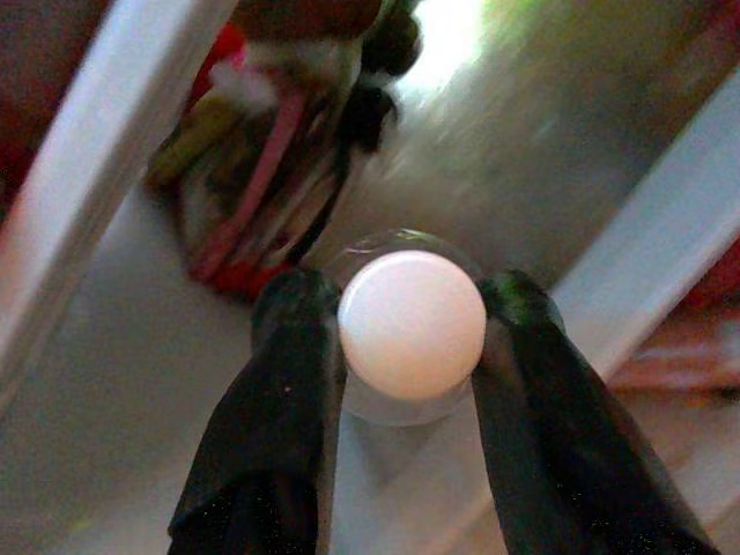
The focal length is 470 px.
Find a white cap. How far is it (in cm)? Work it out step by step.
Pixel: (412, 311)
Edges: (412, 251), (412, 399)
Apparent size = 399 − 251 = 148 px
Actual size ≈ 2.6 cm
Depth = focal length × actual size ÷ apparent size = 470 × 2.6 ÷ 148 = 8.3 cm
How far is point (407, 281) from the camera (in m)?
0.084
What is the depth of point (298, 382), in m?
0.064
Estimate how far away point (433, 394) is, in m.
0.080
